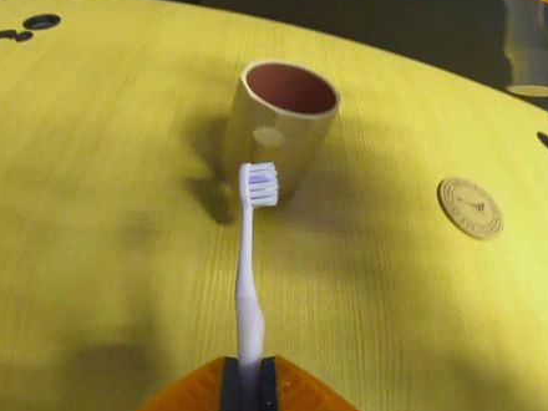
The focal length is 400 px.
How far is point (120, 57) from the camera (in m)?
0.416
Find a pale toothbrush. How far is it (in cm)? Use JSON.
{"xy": [258, 176], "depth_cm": 17.5}
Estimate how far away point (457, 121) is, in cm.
51.2
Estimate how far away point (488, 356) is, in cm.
26.2
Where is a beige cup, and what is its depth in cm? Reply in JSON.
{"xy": [285, 97], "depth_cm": 32.2}
